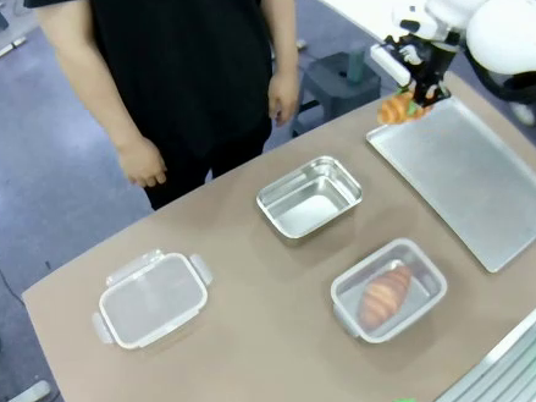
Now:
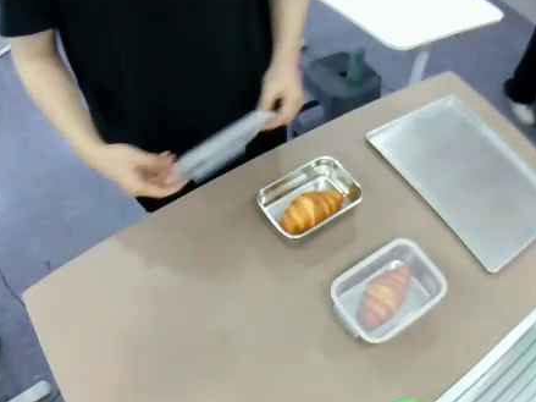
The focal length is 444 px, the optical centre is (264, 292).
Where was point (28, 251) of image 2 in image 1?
[28, 251]
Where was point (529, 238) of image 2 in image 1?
[529, 238]
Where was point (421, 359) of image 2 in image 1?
[421, 359]
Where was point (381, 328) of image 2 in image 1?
[381, 328]
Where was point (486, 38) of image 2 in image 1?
hidden
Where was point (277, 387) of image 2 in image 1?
[277, 388]
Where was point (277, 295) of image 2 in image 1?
[277, 295]
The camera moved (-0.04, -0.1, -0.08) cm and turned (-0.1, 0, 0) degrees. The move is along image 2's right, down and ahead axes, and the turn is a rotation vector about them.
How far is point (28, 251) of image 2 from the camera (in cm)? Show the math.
In image 1: (28, 251)
Lens distortion: too large to triangulate
Depth: about 183.9 cm
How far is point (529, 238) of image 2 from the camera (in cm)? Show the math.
In image 1: (529, 238)
Lens distortion: too large to triangulate
Depth: about 83.4 cm
